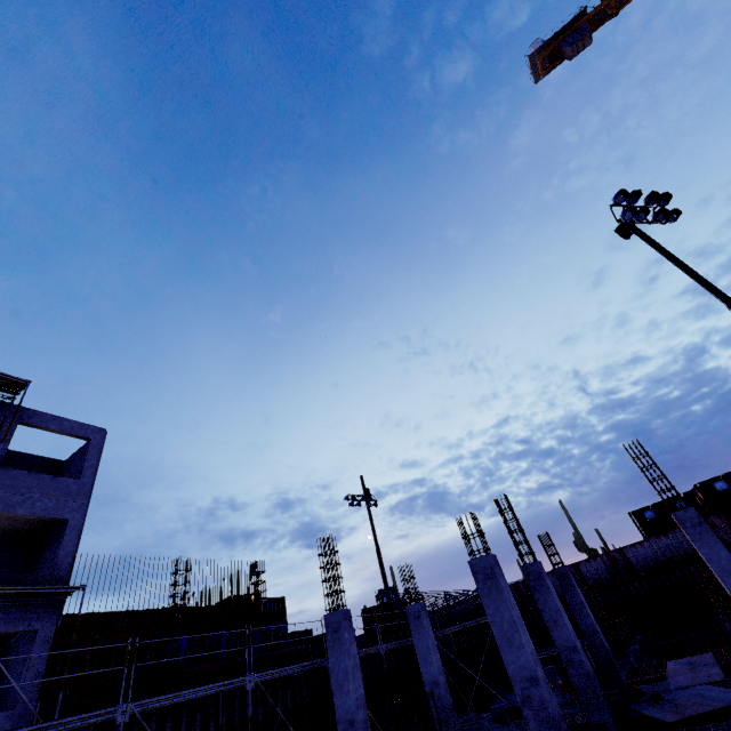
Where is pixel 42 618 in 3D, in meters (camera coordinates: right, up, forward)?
(-12.09, -9.48, 13.70)

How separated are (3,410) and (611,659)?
89.6 ft

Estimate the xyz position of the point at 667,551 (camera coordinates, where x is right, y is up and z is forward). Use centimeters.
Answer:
(2524, -1550, 3053)

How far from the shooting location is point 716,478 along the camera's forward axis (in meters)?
32.4

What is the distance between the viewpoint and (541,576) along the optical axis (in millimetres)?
12539

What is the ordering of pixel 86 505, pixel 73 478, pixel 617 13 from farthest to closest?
pixel 617 13 → pixel 73 478 → pixel 86 505

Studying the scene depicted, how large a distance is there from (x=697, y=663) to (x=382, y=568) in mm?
17061

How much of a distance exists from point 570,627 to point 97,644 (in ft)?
58.1

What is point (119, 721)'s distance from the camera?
9.06 m

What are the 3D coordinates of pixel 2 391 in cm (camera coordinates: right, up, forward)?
(-1601, -113, 1614)

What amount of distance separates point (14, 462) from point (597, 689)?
26.4 meters

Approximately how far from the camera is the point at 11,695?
13383 mm

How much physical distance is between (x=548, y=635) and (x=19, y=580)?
3628 cm

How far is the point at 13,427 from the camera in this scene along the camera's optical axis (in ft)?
52.6

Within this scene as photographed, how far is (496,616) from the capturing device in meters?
8.63

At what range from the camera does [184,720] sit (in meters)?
11.4

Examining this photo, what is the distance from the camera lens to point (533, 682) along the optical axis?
7.77 metres

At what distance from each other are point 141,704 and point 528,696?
10688 millimetres

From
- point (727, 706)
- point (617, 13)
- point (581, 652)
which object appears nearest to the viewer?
point (727, 706)

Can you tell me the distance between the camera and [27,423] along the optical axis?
16.6 metres

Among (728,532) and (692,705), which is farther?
(728,532)

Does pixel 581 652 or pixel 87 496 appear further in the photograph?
pixel 87 496

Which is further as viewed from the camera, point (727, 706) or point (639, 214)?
point (639, 214)
